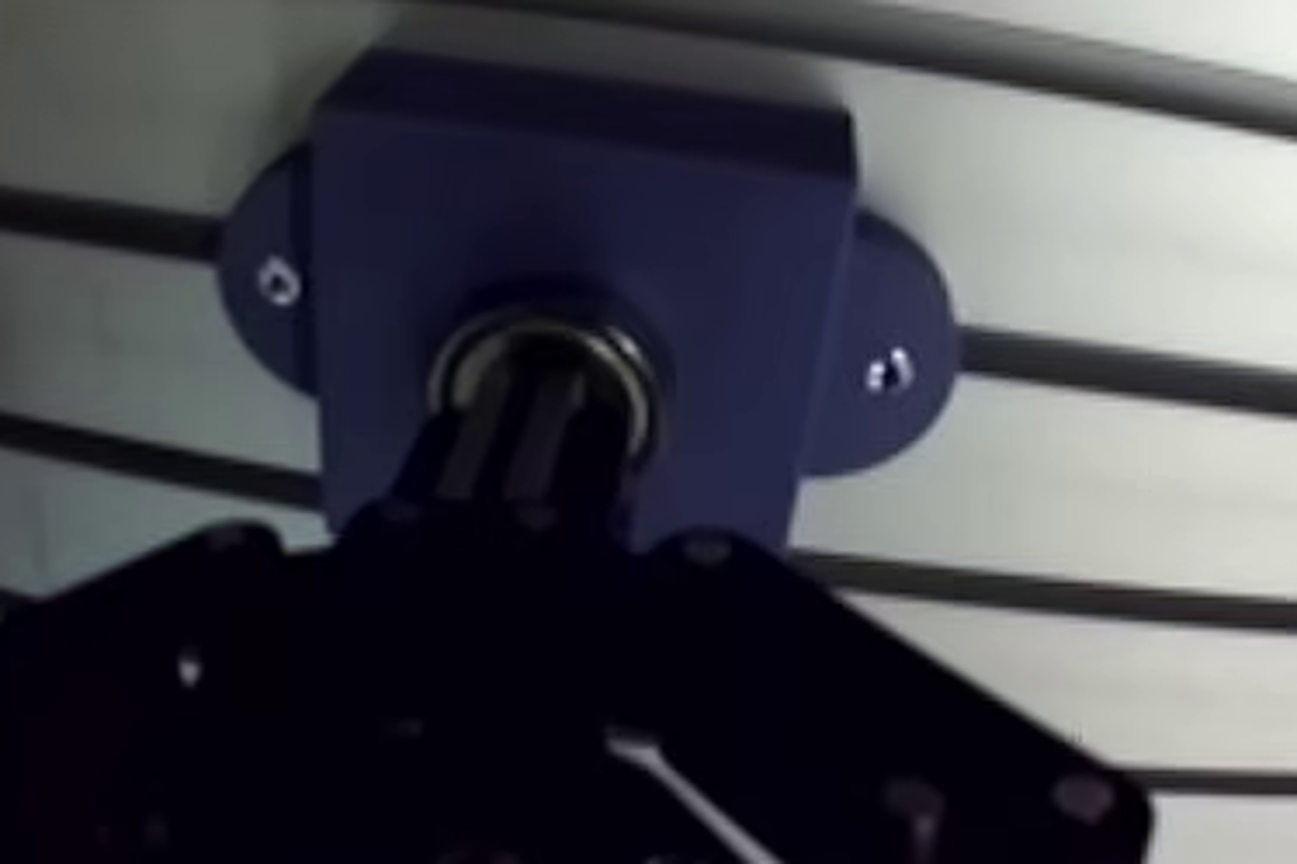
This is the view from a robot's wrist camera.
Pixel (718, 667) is 0.101 m above the work surface.
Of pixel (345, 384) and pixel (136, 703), pixel (345, 384) is lower.
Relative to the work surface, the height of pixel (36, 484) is 0.000 m.
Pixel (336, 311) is 0.025 m above the work surface.
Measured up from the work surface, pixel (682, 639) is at 0.097 m.
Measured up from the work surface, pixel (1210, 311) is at 0.000 m.
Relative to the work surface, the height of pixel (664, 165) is 0.023 m.
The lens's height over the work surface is 0.185 m.
